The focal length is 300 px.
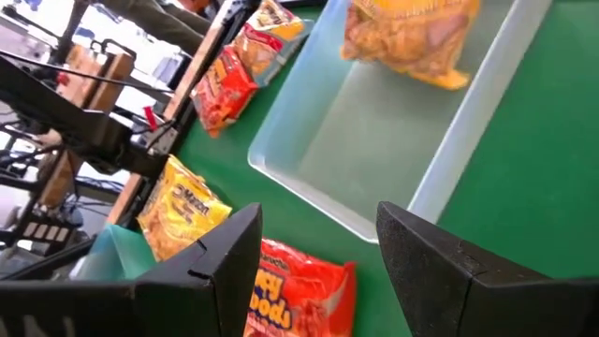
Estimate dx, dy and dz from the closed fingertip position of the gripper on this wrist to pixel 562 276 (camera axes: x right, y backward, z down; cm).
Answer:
(15.0, -7.7, 4.7)

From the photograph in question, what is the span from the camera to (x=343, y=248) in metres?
0.290

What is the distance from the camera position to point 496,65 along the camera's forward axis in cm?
21.8

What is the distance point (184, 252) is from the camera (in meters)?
0.069

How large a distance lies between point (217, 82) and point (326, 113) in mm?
237

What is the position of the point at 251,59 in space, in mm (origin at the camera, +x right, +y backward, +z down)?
(-79, -498, -179)

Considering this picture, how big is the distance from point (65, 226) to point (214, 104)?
1.611 m

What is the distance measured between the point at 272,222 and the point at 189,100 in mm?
396

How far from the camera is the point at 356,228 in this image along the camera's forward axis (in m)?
0.263

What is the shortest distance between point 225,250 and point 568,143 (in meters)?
0.246

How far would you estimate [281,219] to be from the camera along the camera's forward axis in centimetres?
35.5

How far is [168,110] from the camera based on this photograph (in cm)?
69.6

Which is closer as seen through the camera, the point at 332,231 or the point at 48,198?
the point at 332,231

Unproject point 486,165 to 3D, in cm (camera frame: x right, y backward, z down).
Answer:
(14.4, -23.6, -0.3)

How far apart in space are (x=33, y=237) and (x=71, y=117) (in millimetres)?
1507

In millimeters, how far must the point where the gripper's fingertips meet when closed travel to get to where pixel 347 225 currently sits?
166

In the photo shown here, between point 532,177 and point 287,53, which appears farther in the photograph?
point 287,53

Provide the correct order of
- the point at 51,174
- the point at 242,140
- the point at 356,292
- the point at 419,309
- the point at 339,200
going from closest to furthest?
the point at 419,309 → the point at 356,292 → the point at 339,200 → the point at 242,140 → the point at 51,174

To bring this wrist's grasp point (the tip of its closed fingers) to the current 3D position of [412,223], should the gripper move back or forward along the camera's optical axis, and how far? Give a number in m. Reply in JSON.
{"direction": "back", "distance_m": 0.021}

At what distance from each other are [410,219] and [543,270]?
0.541ft

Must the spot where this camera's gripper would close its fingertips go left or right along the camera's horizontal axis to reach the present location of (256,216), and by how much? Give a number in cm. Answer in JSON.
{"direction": "left", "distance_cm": 2.3}

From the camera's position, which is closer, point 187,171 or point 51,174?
point 187,171

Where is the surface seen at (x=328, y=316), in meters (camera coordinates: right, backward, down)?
(0.022, -0.237, 0.114)

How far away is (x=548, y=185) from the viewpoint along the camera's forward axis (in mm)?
206

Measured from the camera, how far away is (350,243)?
287 millimetres

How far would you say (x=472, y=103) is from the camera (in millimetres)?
209

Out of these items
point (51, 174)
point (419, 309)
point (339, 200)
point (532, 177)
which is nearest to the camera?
point (419, 309)
